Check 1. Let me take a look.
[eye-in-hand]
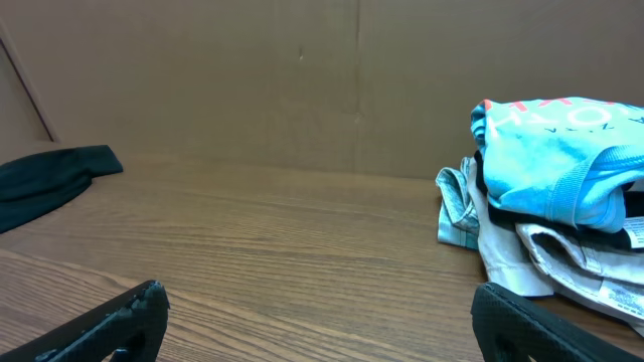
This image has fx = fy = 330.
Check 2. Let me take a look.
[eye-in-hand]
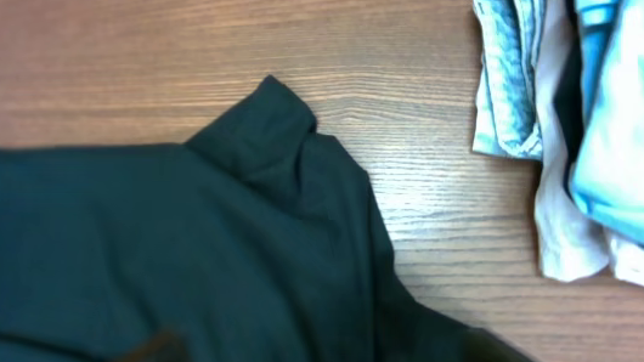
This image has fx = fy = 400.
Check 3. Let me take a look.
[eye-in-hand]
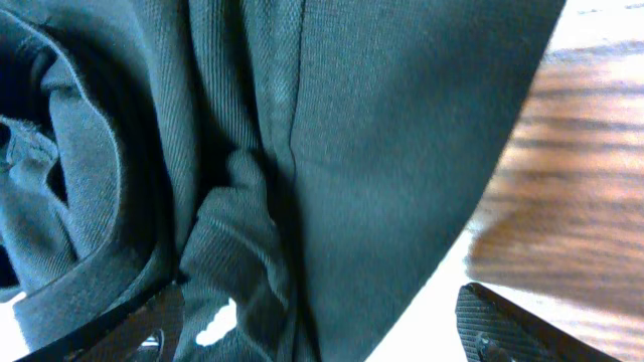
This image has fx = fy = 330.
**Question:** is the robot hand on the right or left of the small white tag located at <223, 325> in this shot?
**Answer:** right

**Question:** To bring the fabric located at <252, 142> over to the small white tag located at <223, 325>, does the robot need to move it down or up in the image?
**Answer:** down

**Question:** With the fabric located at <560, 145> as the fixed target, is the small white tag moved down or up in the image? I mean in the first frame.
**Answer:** up

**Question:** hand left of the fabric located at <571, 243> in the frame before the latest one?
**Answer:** yep

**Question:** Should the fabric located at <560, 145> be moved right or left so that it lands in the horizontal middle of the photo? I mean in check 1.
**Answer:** left

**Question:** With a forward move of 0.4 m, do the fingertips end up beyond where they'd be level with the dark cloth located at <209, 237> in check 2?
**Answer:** yep

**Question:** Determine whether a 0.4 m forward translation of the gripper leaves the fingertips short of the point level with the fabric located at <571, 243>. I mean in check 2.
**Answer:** nope

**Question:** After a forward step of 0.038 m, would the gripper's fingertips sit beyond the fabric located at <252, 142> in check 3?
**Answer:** yep

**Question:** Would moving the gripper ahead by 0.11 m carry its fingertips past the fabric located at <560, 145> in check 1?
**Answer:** nope

